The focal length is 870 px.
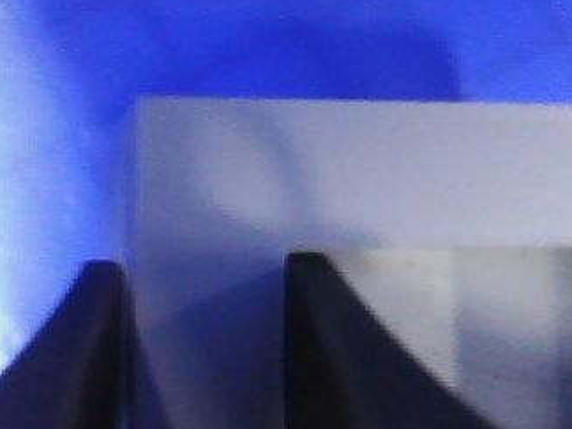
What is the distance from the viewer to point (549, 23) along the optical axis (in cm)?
24.7

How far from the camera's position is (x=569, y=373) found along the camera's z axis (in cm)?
12.9

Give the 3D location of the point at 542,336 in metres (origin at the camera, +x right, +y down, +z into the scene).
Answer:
(0.035, 0.016, 0.129)

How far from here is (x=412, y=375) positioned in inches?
3.40

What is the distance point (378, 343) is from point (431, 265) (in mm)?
36

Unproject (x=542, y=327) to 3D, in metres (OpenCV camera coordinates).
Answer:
(0.035, 0.015, 0.129)

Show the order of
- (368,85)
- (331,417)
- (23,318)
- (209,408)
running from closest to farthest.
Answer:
1. (331,417)
2. (209,408)
3. (23,318)
4. (368,85)

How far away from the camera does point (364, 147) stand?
0.375 feet

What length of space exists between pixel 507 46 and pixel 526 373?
13.6cm

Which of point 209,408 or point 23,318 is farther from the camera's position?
point 23,318

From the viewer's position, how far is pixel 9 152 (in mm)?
204

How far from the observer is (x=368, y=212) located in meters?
0.114

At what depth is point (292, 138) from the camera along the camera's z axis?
0.113 m

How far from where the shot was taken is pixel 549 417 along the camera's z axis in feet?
0.423

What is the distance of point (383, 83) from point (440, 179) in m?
0.120

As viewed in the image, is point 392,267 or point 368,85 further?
point 368,85

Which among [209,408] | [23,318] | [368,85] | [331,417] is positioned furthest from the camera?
[368,85]

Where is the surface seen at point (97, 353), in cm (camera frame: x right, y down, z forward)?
(-2.0, 1.5, 9.5)

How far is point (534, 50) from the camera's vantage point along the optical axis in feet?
0.804

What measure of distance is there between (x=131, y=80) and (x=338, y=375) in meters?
0.144

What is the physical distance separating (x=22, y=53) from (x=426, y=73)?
10.7 cm

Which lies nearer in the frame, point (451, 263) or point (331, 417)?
point (331, 417)
